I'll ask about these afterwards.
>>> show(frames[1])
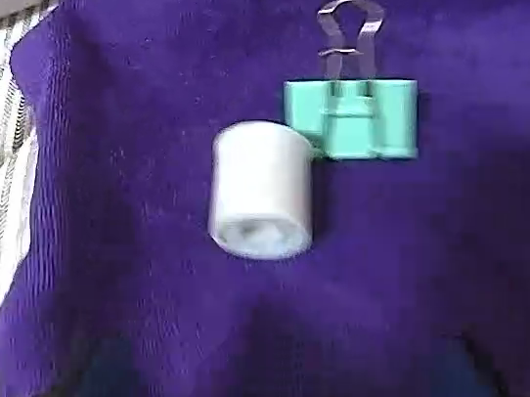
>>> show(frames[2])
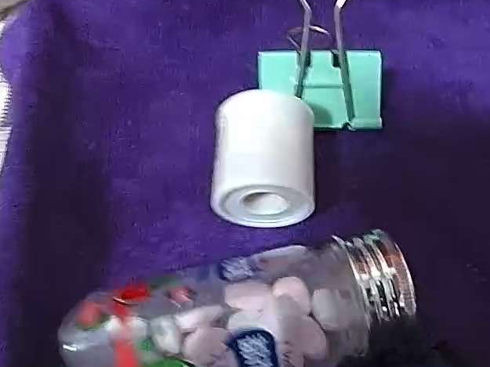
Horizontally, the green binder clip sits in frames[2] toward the right.
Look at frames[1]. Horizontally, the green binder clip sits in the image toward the right.
